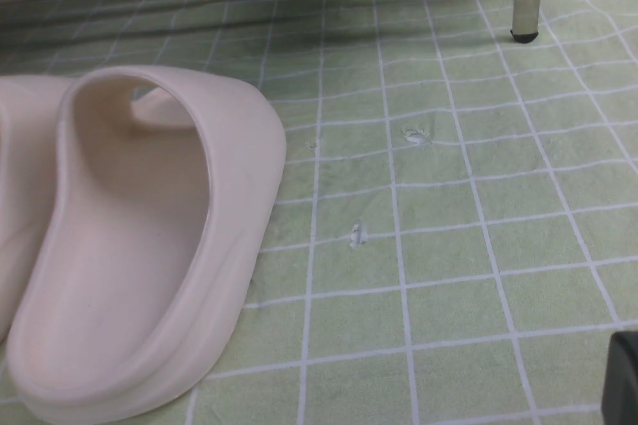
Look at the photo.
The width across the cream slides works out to 10cm.
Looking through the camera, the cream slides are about 32cm away.
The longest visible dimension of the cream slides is 19cm.
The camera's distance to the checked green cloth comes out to 33cm.
